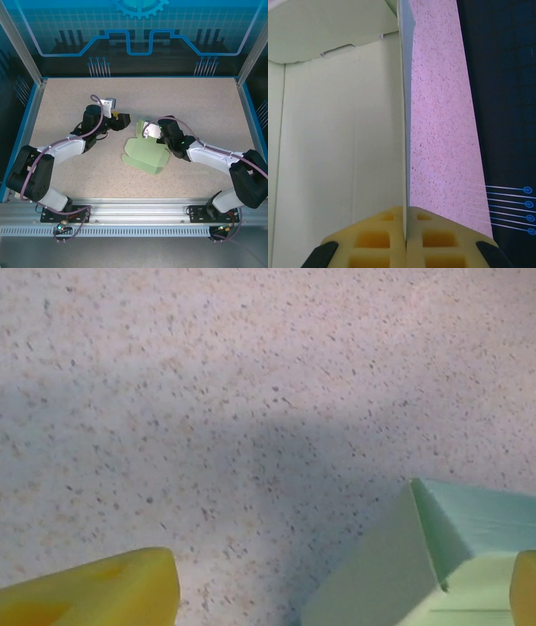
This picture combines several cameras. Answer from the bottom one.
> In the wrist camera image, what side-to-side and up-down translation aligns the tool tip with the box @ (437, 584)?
right 2.9 cm, down 4.6 cm
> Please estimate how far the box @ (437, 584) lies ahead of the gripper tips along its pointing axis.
approximately 3.9 cm
